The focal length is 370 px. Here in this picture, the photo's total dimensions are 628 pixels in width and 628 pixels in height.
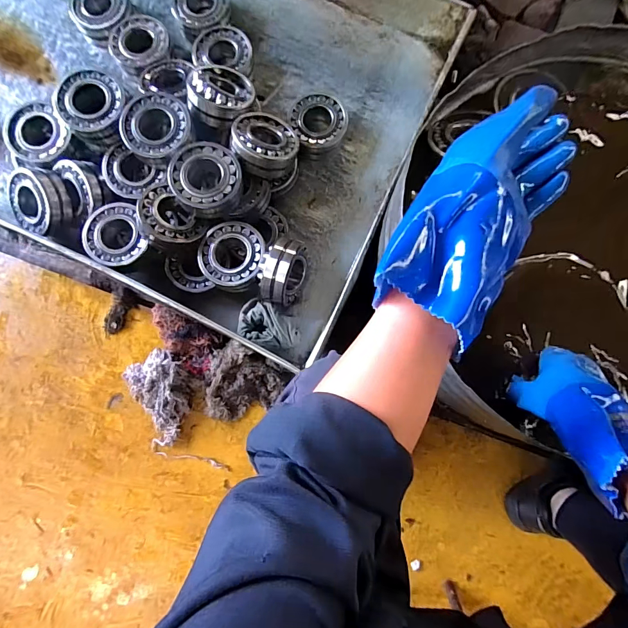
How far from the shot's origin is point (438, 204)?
0.259 metres

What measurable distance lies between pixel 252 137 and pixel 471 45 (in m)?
0.552

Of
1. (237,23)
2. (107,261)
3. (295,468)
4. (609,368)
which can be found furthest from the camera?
(237,23)

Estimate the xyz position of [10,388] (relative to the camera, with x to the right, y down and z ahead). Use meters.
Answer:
(-0.633, 0.155, 0.775)

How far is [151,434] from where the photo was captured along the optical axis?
2.513 feet

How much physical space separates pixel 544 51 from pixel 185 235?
1.940 feet

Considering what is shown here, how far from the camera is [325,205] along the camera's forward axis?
0.710 metres

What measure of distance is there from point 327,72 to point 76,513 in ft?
3.335

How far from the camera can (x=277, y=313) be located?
62.8cm

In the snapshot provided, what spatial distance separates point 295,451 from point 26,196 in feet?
2.213

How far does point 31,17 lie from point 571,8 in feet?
3.715

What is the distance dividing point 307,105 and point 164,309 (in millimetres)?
474

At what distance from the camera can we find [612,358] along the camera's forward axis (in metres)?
0.492

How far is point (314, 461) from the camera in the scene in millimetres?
240

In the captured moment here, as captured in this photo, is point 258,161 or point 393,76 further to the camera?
point 393,76

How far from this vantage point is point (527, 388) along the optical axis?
1.482 ft

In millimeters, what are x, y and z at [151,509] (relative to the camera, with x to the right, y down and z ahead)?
(-331, 399, 759)

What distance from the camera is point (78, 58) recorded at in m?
0.712

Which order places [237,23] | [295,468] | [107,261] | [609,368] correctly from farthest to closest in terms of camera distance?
[237,23], [107,261], [609,368], [295,468]

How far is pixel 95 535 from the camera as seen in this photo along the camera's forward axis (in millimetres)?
743

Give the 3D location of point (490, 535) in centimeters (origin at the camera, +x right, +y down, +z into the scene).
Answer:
(35.4, 44.4, 74.6)

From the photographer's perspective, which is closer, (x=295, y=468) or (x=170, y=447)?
(x=295, y=468)

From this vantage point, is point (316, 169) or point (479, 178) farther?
point (316, 169)
